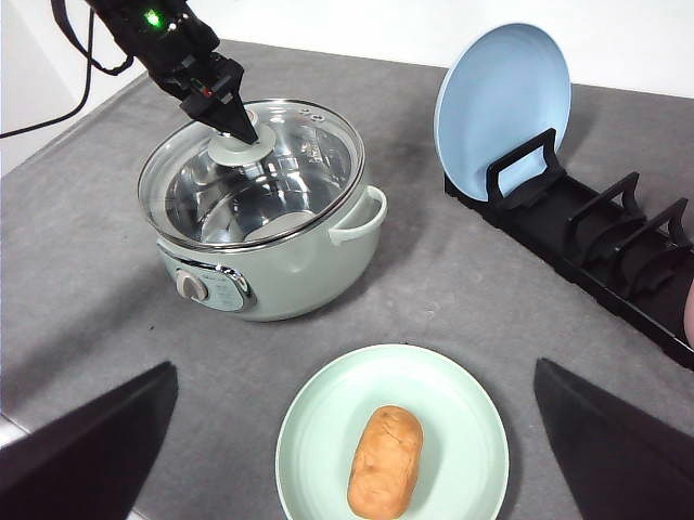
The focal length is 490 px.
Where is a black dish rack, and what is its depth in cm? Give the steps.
Pixel: (601, 243)
Edge pixels: (565, 277), (637, 180)
Size in the image = √((637 − 565)² + (277 − 180)²) = 121 px
Real size ≈ 12.9 cm
Depth = focal length × real size / size in the image = 490 × 12.9 / 121 = 52.2 cm
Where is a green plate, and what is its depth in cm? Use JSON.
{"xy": [463, 460], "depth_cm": 42.7}
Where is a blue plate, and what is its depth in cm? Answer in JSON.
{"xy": [504, 92], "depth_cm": 58.9}
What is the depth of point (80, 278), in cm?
65.2
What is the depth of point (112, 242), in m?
0.69
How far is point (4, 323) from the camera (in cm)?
62.0
